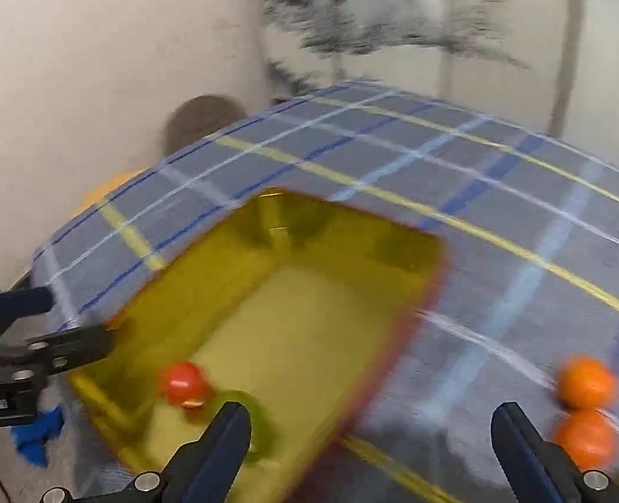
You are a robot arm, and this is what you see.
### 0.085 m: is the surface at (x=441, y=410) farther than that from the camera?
Yes.

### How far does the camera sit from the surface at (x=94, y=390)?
0.218 m.

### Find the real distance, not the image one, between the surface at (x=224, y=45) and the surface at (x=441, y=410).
1.860 m.

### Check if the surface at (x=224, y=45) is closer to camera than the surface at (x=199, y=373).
No.

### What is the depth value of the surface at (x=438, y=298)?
0.260 m.

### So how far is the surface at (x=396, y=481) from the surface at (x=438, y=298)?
0.142 m.

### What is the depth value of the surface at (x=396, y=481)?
0.164 m.

